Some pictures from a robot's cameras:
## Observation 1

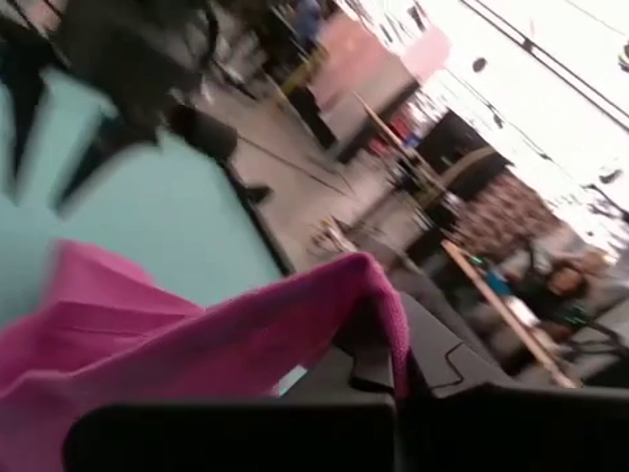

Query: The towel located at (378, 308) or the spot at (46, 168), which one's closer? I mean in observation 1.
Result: the towel located at (378, 308)
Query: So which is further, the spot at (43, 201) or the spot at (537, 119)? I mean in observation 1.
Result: the spot at (537, 119)
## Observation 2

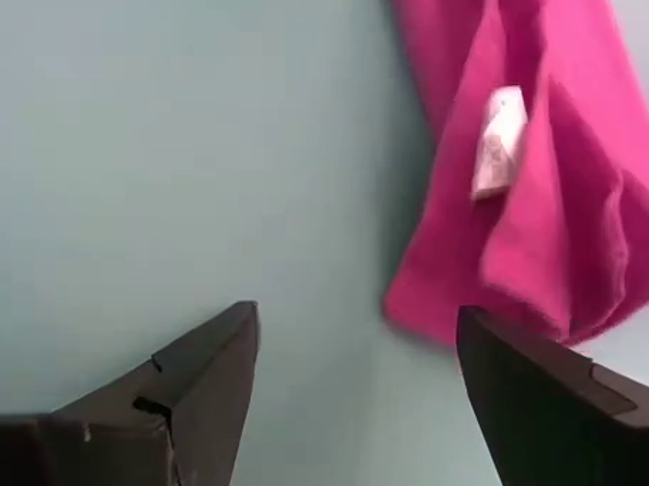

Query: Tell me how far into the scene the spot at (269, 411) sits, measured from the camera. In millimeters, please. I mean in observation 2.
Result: 115 millimeters
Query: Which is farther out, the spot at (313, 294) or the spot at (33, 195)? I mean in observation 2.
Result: the spot at (313, 294)
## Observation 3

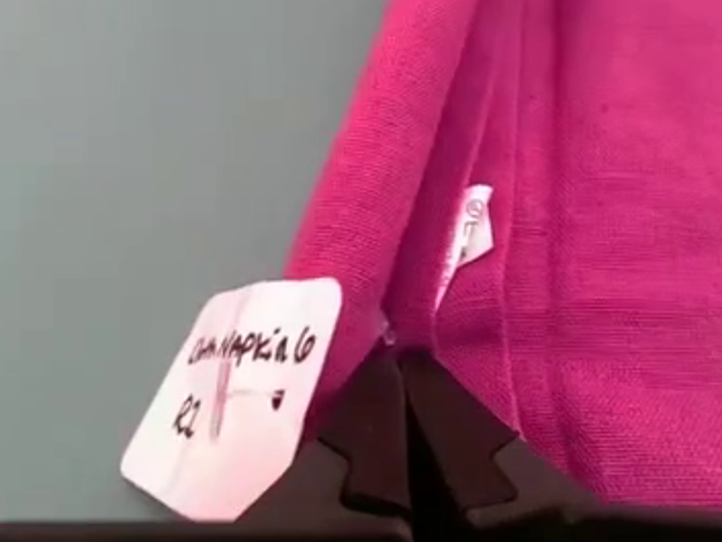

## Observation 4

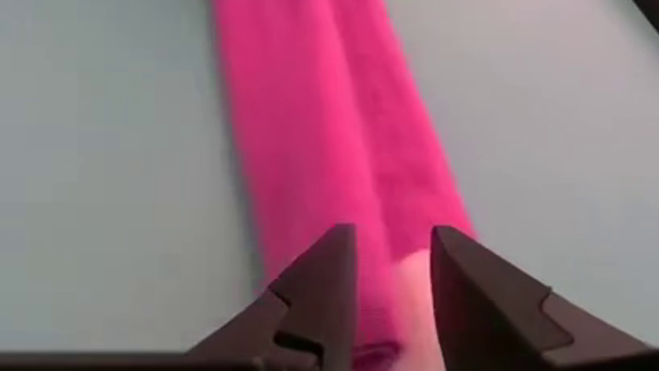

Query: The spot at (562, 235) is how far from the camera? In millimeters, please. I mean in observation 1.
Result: 3271 millimeters
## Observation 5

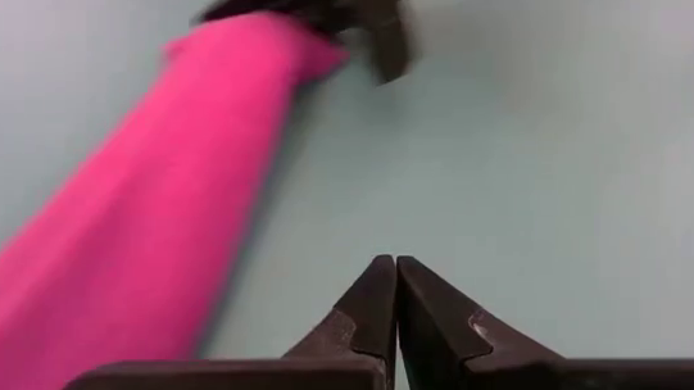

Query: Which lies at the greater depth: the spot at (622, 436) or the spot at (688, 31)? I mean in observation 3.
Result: the spot at (688, 31)
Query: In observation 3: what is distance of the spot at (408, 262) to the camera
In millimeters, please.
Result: 123 millimeters
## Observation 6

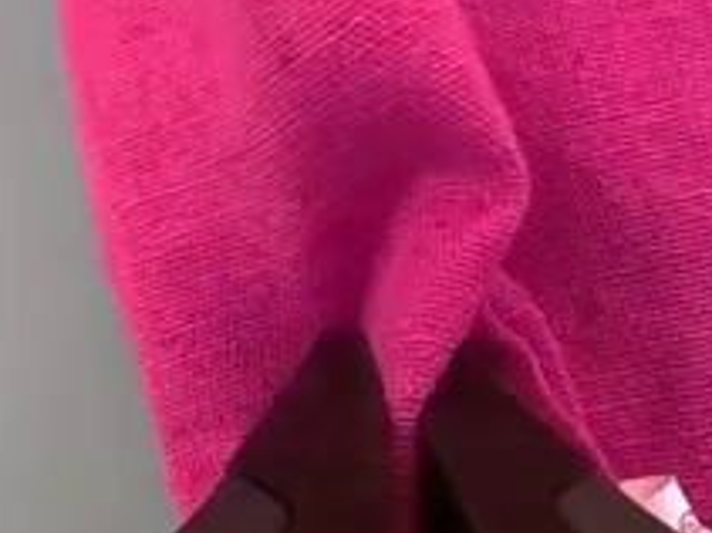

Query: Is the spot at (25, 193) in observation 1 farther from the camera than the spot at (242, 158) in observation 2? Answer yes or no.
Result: yes
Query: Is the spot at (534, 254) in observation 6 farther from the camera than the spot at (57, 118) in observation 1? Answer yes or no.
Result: no
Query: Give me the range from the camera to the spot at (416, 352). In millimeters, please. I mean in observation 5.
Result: 80 millimeters
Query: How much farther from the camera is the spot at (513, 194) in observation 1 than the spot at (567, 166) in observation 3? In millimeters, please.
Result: 3056 millimeters
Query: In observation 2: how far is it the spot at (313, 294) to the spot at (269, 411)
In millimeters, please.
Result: 34 millimeters
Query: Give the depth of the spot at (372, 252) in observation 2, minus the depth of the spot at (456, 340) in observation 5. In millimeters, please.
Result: 85 millimeters
